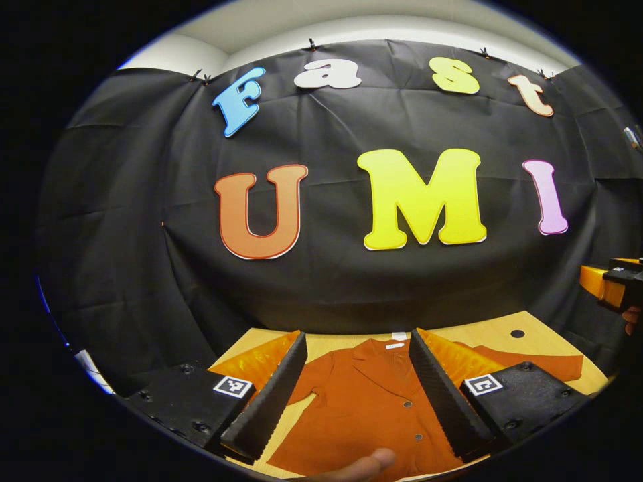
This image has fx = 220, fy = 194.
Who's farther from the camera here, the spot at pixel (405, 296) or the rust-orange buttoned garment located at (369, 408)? the spot at pixel (405, 296)
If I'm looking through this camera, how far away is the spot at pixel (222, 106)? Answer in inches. ~24.6 inches
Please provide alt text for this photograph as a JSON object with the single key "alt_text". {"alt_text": "Fisheye view from a gripper facing a wooden table and a black backdrop decorated with large colourful letters."}
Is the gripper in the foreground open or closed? It is open.
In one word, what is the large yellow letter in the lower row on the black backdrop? M
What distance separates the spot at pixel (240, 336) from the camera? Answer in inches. ~28.9 inches
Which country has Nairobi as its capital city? Nairobi is the capital city of Kenya.
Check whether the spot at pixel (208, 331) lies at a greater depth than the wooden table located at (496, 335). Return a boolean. true
